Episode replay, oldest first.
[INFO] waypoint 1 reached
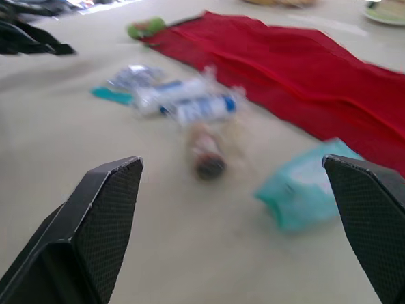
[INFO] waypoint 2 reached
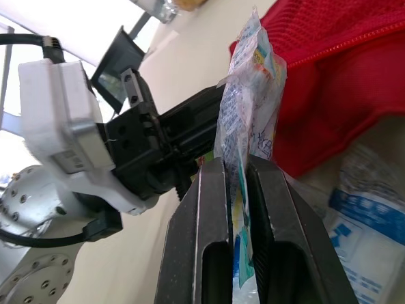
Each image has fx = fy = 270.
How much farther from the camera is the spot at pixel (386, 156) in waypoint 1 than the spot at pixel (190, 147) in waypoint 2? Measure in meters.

0.06

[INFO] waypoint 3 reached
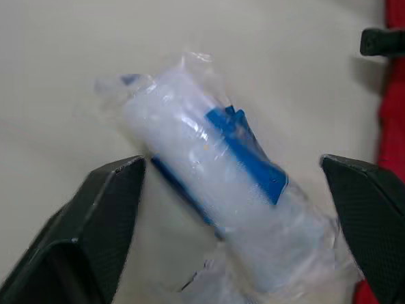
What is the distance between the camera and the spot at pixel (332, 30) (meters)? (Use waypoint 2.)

0.17

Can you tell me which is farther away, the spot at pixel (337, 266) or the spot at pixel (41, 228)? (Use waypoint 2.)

spot at pixel (41, 228)

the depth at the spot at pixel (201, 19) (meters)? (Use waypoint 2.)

0.46

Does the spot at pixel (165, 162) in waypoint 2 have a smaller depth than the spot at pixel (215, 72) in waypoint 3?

no

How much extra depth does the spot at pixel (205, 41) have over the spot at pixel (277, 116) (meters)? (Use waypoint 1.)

0.13

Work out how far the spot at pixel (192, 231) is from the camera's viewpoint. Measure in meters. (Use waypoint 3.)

0.10

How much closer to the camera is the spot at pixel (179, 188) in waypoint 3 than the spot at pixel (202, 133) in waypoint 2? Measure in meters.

0.06

